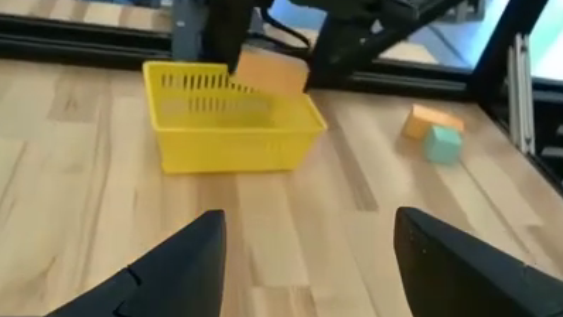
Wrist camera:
In this picture, how far from the camera is the spot at pixel (514, 153) in inches? Roughly is fine. -> 22 inches
Looking at this photo, what's the depth of the spot at pixel (518, 64) in inches? Roughly is fine. -> 23 inches
Please give distance of the spot at pixel (244, 306) from the spot at pixel (128, 19). I need it in inches. Roughly is fine. -> 18 inches
need distance the spot at pixel (518, 64) to the spot at pixel (386, 258)
I need it in inches. Roughly is fine. -> 14 inches
How far does the camera sit from the spot at pixel (386, 258) in inches? Roughly is fine. -> 15 inches
Estimate how far the spot at pixel (275, 162) lies from the spot at pixel (514, 153) in the physical scene. I need it in inches. Roughly is fine. -> 13 inches
Which has the larger distance to the camera, the spot at pixel (327, 238) or the spot at pixel (244, 306)? -> The spot at pixel (327, 238)
Please report the distance between the lens and the spot at pixel (128, 19). I need it in inches. Roughly is fine. -> 24 inches
